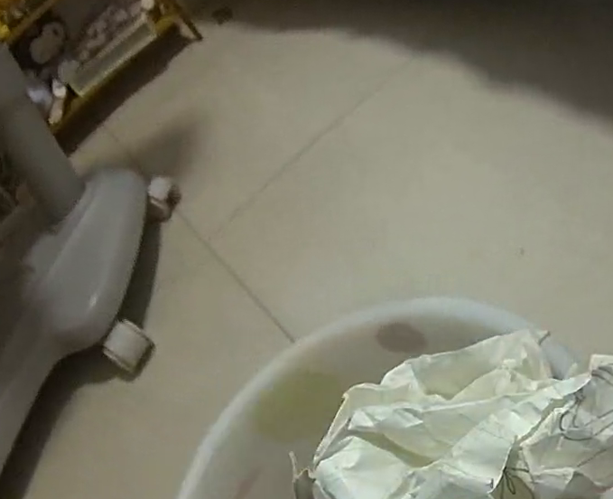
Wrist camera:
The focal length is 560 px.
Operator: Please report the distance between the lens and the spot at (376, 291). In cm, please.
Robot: 72.2
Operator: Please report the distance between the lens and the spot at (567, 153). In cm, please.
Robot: 71.2
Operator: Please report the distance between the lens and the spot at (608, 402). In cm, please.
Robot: 9.5
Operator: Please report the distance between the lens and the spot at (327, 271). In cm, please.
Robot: 78.8
